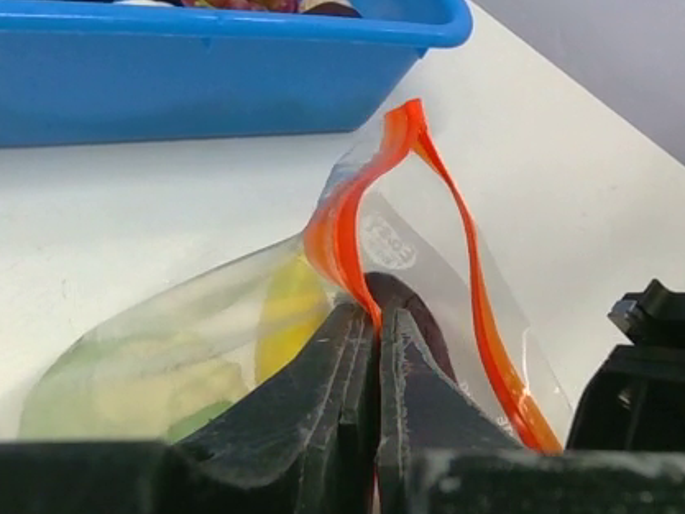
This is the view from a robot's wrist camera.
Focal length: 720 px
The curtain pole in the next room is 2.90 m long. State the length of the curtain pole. 2.90 m
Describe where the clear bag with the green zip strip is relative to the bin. The bag's zip strip is orange, not green, and the bag is in front of the bin.
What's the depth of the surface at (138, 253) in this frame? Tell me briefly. Close to 436 millimetres.
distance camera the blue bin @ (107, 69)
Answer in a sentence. Its depth is about 400 millimetres.
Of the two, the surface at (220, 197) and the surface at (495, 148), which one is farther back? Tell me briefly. Farther: the surface at (495, 148)
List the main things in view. Blue bin, clear zip bag with items inside, black gripper, white table
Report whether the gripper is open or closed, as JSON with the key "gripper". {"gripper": "closed"}
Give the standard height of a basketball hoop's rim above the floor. 10 feet (about 3.05 m)
